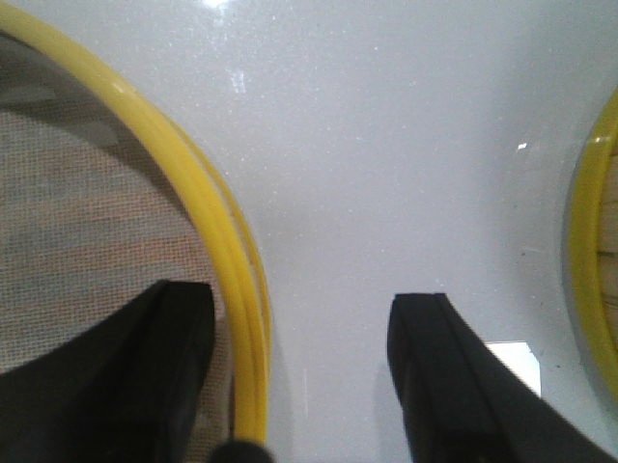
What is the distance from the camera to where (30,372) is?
7.4 cm

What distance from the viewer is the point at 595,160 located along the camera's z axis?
0.584 ft

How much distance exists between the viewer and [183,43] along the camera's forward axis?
0.182 meters

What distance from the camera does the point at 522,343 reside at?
18.4 centimetres

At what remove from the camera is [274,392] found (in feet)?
0.581

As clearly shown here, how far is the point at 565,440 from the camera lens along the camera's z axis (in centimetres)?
6.7

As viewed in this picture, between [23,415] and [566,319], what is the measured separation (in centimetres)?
18.4

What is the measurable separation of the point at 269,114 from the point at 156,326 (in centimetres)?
10.8

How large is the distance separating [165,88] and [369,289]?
10.9 cm

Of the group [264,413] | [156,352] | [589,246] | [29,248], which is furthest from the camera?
[589,246]

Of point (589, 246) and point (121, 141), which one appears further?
point (589, 246)

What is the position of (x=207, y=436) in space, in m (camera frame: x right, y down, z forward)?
(-0.031, 0.069, 0.145)

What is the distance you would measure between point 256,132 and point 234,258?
72 mm

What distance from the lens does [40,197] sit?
5.98 inches

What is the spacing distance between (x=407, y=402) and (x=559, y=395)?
12.5 cm

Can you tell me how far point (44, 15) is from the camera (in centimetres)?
17.9

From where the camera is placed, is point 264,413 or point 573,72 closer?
point 264,413

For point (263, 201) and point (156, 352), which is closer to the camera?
point (156, 352)

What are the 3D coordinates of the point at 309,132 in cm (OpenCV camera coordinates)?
(0.0, -3.0, 18.3)

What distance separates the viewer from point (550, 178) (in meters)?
0.188

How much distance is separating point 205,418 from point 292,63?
0.129m

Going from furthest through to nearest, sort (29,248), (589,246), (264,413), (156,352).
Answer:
(589,246), (29,248), (264,413), (156,352)

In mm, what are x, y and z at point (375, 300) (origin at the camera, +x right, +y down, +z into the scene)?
(25, 35, 182)
